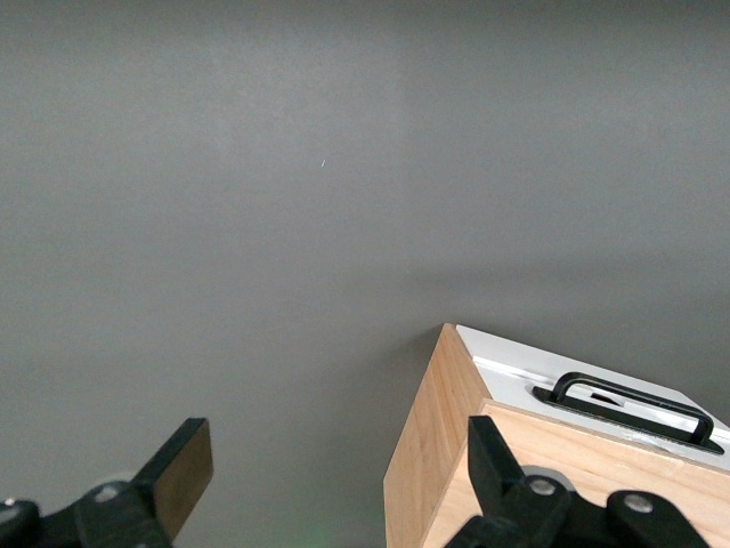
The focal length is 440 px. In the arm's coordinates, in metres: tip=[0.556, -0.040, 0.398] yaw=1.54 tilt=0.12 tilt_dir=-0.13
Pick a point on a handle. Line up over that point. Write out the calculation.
Handle: at (559, 399)
Spot straight below the gripper: (363, 261)
Gap right in the picture: about 0.192 m
Gap up in the picture: about -0.112 m
Picture right, in the arm's axes = (cos(yaw), sin(yaw)) = (cos(1.54), sin(1.54)) = (0.031, 1.000)
Picture up, in the arm's axes = (-sin(yaw), cos(yaw)) = (-1.000, 0.031)
Move = gap right * picture right + gap up * picture up = 0.192 * (0.031, 1.000) + (-0.112) * (-1.000, 0.031) = (0.118, 0.189) m
Target = tip + move = (0.556, -0.040) + (0.118, 0.189) = (0.674, 0.149) m
Distance to move = sqrt(0.118^2 + 0.189^2) = 0.223 m
Already lined up (within 0.02 m)? 0.223 >= 0.02, so no
